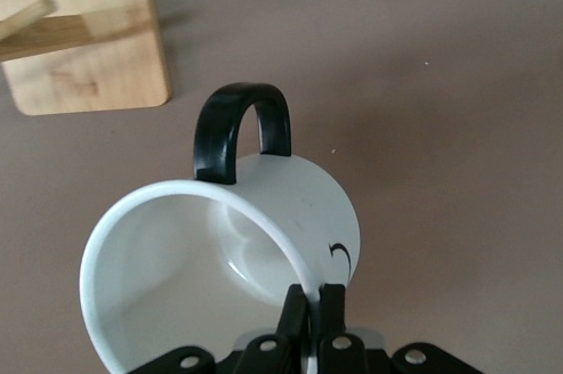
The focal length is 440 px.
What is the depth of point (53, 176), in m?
0.491
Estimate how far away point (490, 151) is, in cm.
46.9
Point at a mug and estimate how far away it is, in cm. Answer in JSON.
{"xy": [193, 262], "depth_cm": 20.2}
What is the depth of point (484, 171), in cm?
47.7
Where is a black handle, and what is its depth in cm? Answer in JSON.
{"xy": [223, 110], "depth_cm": 15.0}
